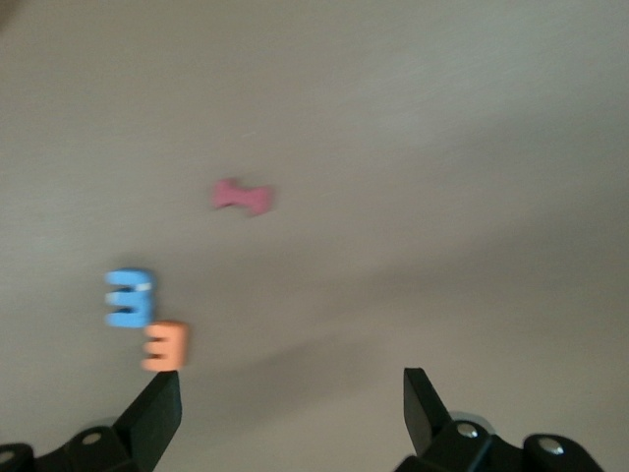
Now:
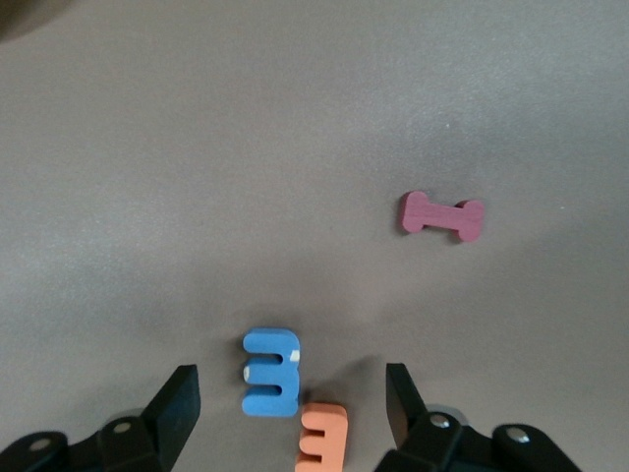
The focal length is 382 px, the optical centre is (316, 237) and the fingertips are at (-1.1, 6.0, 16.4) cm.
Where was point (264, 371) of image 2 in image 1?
[122, 296]
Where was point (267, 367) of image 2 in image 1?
[125, 294]
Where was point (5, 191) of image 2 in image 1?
out of view
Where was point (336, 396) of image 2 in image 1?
[178, 317]
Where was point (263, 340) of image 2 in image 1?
[122, 276]
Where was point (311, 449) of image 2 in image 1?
[156, 350]
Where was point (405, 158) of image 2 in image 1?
[216, 157]
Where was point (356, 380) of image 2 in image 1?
[191, 305]
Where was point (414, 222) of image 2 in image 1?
[222, 201]
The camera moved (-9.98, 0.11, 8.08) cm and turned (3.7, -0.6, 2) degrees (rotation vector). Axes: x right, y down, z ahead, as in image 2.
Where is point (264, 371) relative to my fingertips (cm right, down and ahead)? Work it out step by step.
In image 1: (122, 296)
Lens distortion: small
Without the rotation = (122, 296) rotated by (-3.7, 0.6, -2) degrees = (127, 328)
Shift in x = 127 - 264 = -137 px
Pixels from centre = 127 - 316 = -189 px
Depth = (focal length × move right - pixels from centre × move ahead) / shift = (382 × (-9.98) - (-189) × 8.08) / (-137) = (-3812.36 - (-1527.12)) / (-137) = -2285.24 / (-137) = 16.7 cm
Right of the camera = (x - centre x) × depth / focal length = (264 - 316) × 16.7 / 382 = -2.3 cm
Down from the camera = (y - centre y) × depth / focal length = (371 - 237) × 16.7 / 382 = 5.9 cm
Offset = (right, down, depth) - fingertips = (-2.3, 5.9, 16.7) - (-1.1, 6.0, 16.4) = (-1.2, -0.1, 0.3) cm
Between the fingers? yes
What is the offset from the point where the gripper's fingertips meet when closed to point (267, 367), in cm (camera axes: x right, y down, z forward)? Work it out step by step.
In image 1: (125, 294)
Lens distortion: small
Without the rotation = (125, 294) rotated by (-3.7, 0.6, -2) degrees = (130, 326)
Shift in x = 130 - 267 = -137 px
Pixels from centre = 130 - 316 = -186 px
Depth = (focal length × move right - pixels from centre × move ahead) / shift = (382 × (-9.98) - (-186) × 8.08) / (-137) = (-3812.36 - (-1502.88)) / (-137) = -2309.48 / (-137) = 16.9 cm
Right of the camera = (x - centre x) × depth / focal length = (267 - 316) × 16.9 / 382 = -2.2 cm
Down from the camera = (y - centre y) × depth / focal length = (367 - 237) × 16.9 / 382 = 5.8 cm
Offset = (right, down, depth) - fingertips = (-2.2, 5.8, 16.9) - (-1.1, 6.0, 16.4) = (-1.1, -0.2, 0.5) cm
Between the fingers? maybe
